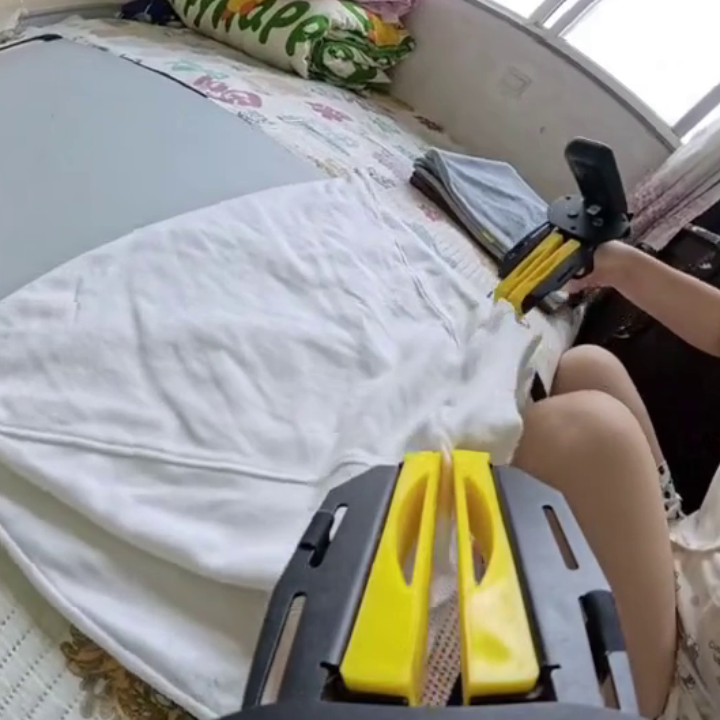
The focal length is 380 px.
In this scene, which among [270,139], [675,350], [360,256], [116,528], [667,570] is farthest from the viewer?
[675,350]

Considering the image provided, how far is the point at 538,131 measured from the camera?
183.4 centimetres

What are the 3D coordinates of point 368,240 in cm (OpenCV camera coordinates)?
(0.8, -19.7, 62.8)

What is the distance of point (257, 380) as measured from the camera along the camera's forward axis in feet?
1.213

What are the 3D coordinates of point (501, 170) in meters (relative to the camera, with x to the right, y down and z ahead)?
(0.453, -0.683, 1.222)

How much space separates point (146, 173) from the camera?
544 mm

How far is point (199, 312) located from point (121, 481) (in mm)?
185

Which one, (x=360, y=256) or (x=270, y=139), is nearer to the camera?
(x=360, y=256)

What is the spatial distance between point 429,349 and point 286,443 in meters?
0.260

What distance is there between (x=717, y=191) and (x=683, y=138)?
587mm

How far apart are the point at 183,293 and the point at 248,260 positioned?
0.100 m

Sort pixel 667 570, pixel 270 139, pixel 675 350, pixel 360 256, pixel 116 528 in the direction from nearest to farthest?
pixel 116 528, pixel 667 570, pixel 360 256, pixel 270 139, pixel 675 350

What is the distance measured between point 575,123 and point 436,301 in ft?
6.346

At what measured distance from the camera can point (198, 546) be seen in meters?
0.252

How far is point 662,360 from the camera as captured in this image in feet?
3.499

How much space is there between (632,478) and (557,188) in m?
2.059

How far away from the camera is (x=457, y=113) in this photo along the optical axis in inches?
79.53

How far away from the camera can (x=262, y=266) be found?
1.555 feet

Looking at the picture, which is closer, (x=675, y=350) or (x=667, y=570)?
(x=667, y=570)

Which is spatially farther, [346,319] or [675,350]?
[675,350]

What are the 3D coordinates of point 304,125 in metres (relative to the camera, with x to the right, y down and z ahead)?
(-0.192, -0.703, 1.072)

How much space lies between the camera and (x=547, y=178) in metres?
1.909

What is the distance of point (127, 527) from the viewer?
0.245 meters
